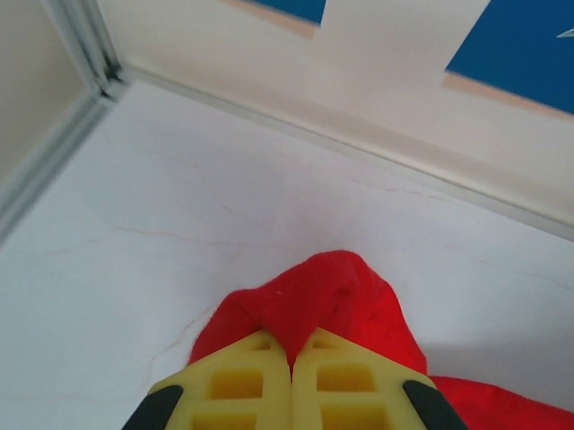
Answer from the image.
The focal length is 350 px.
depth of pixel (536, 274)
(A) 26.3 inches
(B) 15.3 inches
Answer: B
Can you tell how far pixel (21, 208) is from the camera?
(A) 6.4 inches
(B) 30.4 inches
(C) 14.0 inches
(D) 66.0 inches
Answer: C
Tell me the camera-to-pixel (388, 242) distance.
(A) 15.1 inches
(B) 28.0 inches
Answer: A
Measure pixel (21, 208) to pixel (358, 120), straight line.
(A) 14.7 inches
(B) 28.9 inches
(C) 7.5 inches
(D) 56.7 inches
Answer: A
